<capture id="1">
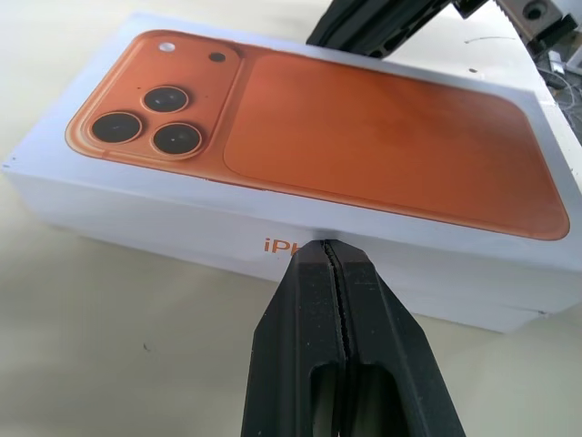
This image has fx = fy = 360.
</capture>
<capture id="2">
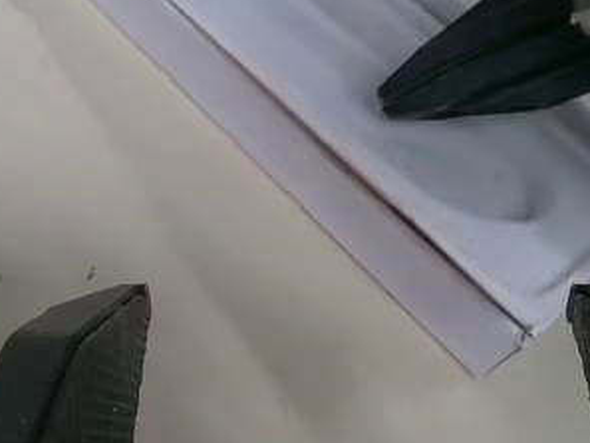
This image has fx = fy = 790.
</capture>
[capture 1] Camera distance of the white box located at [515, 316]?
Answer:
Around 12.2 centimetres.
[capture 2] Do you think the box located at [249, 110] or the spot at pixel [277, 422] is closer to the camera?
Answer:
The spot at pixel [277, 422], it seems.
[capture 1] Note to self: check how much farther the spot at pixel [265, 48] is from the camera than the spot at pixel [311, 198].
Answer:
Approximately 4.4 centimetres.
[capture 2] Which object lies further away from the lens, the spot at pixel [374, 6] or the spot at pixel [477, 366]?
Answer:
the spot at pixel [374, 6]
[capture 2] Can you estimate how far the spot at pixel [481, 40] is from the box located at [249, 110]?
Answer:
About 6.1 centimetres apart.
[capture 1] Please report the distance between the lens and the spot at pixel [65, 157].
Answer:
Roughly 10.2 centimetres from the viewpoint.
